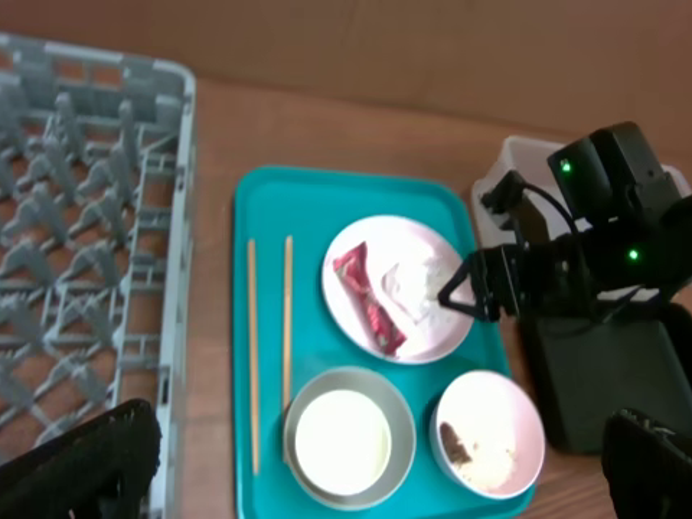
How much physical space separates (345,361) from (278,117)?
34.6cm

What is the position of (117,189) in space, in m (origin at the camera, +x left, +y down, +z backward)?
(0.233, -0.072, -0.498)

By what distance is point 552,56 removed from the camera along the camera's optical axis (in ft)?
2.188

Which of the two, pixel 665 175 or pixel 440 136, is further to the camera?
pixel 440 136

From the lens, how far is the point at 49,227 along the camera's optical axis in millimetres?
456

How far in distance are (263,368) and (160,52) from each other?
0.423 metres

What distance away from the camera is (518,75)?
0.691 m

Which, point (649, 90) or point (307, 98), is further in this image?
point (649, 90)

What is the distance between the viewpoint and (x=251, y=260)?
1.704 ft

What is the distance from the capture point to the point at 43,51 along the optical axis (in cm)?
47.0

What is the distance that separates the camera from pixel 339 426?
37.9 cm

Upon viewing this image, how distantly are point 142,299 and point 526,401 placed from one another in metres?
0.405

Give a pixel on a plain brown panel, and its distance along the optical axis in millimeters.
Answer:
(397,52), 639 millimeters

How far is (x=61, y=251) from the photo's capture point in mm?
473

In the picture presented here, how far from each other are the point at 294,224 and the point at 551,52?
1.491ft

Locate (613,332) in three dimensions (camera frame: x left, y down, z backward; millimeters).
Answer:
(-367, 100, -612)

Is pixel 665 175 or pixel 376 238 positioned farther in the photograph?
pixel 376 238

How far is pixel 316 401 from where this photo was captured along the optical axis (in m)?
0.378
